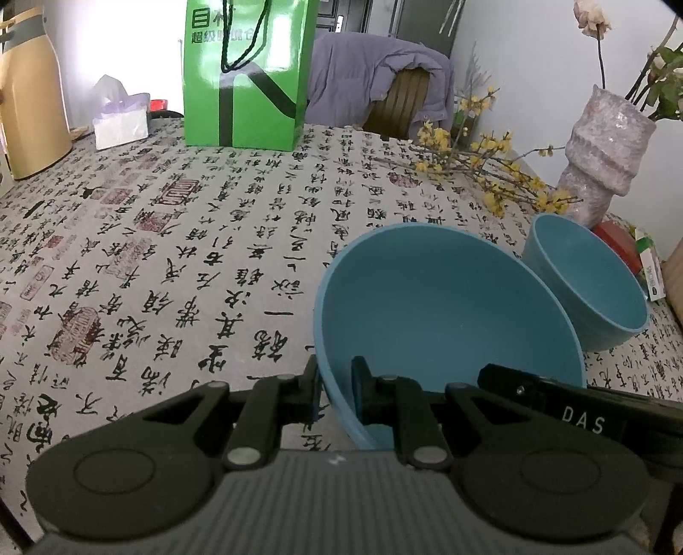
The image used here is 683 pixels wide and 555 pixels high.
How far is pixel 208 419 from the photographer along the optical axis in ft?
0.235

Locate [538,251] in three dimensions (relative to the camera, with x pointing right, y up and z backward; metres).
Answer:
(0.164, 0.027, -0.224)

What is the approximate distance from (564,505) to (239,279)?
0.257 meters

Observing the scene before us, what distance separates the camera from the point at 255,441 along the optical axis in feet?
0.206

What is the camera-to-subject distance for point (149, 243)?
0.272 meters

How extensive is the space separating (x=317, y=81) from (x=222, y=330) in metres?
1.006

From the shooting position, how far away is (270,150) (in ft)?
1.453

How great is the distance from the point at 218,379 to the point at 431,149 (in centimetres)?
42.4

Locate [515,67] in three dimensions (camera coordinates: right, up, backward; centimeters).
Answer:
(96.6, 118.4, -124.2)

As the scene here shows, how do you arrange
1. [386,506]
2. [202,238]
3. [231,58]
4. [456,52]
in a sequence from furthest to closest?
[456,52]
[231,58]
[202,238]
[386,506]

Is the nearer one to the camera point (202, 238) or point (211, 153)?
point (202, 238)

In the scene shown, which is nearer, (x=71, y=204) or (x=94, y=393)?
(x=94, y=393)

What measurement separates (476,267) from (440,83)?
97.5 centimetres

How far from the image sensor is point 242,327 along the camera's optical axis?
22.6 cm

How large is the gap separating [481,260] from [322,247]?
15.2 cm

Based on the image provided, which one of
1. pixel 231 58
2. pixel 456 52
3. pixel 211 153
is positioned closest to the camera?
pixel 231 58

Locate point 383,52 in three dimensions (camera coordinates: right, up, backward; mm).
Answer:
(158, 797, -880)

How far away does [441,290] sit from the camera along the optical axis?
208 millimetres

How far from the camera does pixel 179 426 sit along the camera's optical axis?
2.51 inches

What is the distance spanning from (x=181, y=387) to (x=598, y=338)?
0.315m

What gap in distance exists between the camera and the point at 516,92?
125.7 centimetres

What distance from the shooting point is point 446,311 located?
8.27 inches

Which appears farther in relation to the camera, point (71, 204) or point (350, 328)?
point (71, 204)
